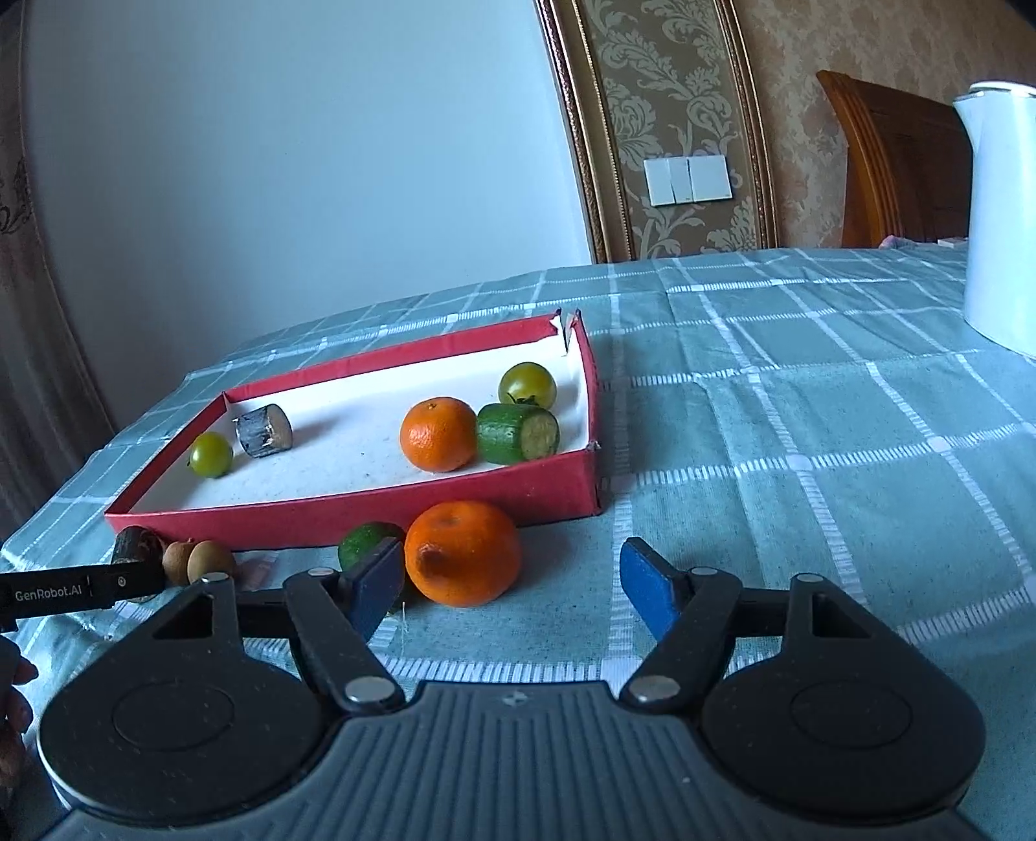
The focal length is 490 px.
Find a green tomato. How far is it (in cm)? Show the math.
Position in the image: (526, 383)
Endpoints: (501, 380), (556, 388)
Size in pixels = √((556 − 501)² + (388 − 380)²) = 56 px
Physical size ≈ 3.2 cm
Distance = focal length × physical size ÷ size in pixels = 490 × 3.2 ÷ 56 = 28.0 cm
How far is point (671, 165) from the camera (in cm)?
74.2
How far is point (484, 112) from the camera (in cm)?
73.9
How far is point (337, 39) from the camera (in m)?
0.636
